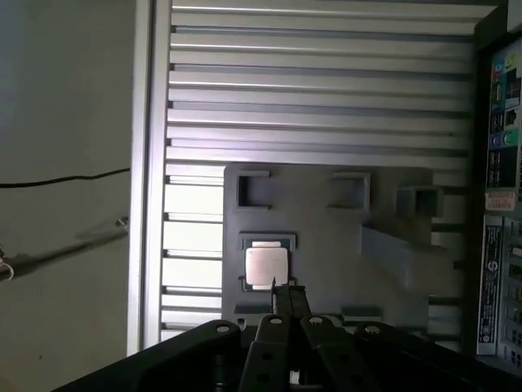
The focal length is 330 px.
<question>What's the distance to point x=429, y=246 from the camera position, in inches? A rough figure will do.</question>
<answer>8 in.</answer>
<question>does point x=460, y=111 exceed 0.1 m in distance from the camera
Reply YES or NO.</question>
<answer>YES.</answer>
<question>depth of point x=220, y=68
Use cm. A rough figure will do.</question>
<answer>35 cm.</answer>
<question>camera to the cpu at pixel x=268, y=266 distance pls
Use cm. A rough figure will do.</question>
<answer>33 cm.</answer>
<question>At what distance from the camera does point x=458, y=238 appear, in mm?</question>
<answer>343 mm.</answer>
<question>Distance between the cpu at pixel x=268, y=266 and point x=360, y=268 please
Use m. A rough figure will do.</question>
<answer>0.10 m.</answer>
